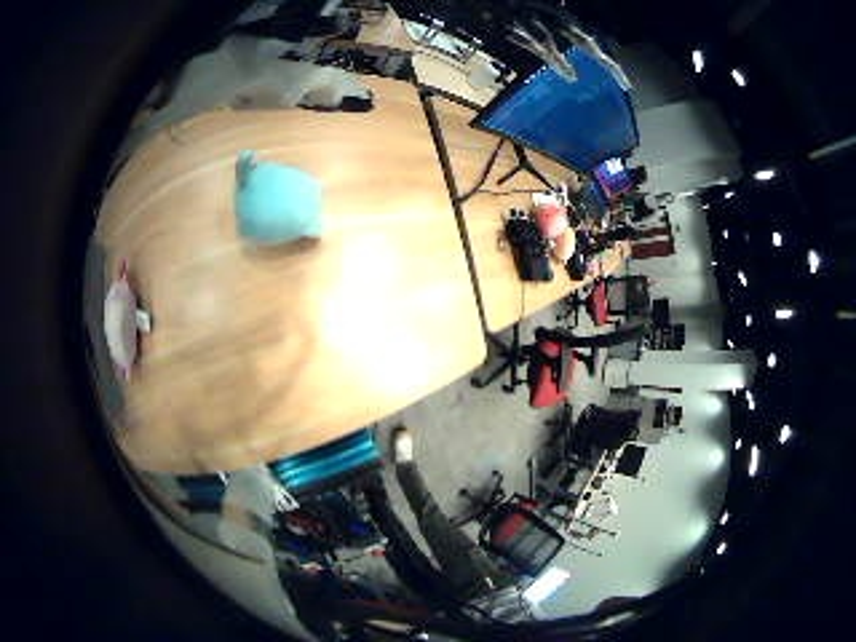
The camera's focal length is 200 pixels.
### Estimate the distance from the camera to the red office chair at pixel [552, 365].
34.5 inches

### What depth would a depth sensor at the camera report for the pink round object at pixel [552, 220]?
23.5 inches

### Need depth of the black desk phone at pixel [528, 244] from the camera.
21.4 inches

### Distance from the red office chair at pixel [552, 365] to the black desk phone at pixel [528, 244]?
25.6 inches

